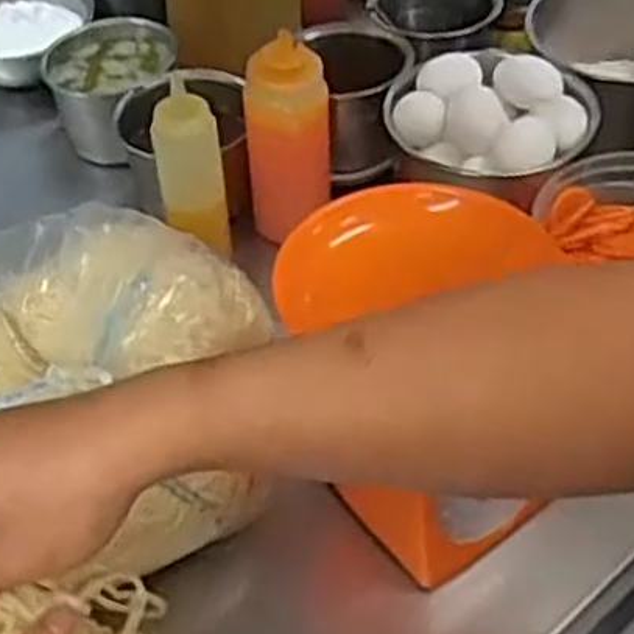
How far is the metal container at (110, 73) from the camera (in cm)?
94.8
